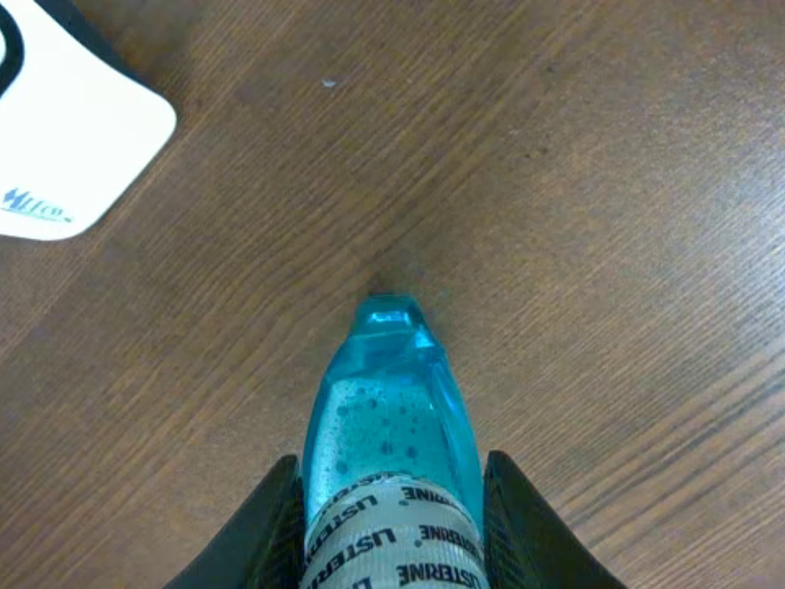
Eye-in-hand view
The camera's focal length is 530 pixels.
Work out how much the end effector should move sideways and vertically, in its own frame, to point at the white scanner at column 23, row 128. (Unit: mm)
140 millimetres to the left and 42 millimetres up

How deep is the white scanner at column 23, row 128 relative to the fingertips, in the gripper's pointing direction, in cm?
13.2 centimetres

